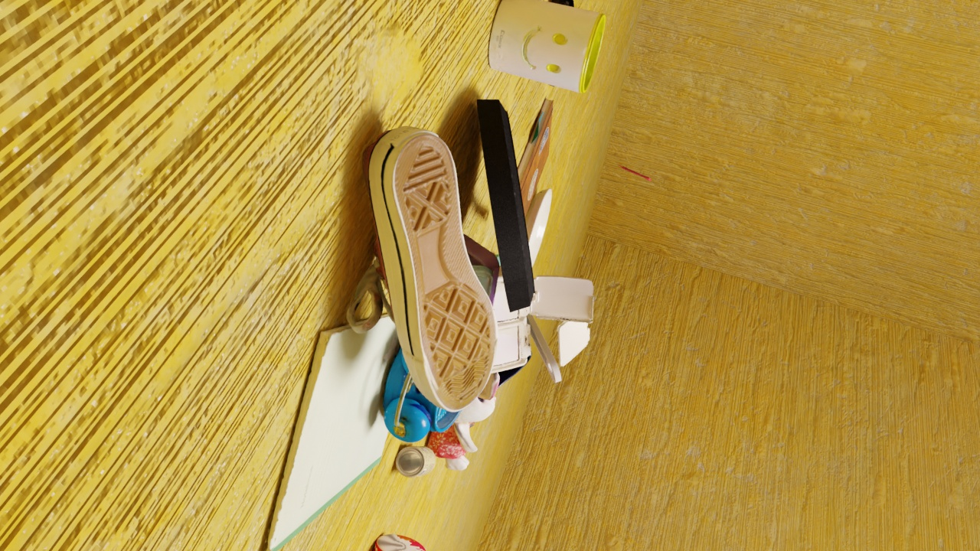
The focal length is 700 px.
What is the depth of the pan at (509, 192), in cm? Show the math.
Edge pixels: (489, 99), (523, 307)
Real span across the view ≈ 24.4 cm
Apparent span = √((523 − 489)² + (307 − 99)²) = 211 px
Depth = focal length × real span / apparent span = 700 × 24.4 / 211 = 80.9 cm
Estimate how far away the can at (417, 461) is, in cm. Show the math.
Edge pixels: (394, 461), (436, 461)
Real span across the view ≈ 5.4 cm
Apparent span = 436 − 394 = 42 px
Depth = focal length × real span / apparent span = 700 × 5.4 / 42 = 90.0 cm
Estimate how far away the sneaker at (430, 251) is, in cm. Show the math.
Edge pixels: (394, 128), (466, 405)
Real span across the view ≈ 22.6 cm
Apparent span = √((466 − 394)² + (405 − 128)²) = 286 px
Depth = focal length × real span / apparent span = 700 × 22.6 / 286 = 55.3 cm
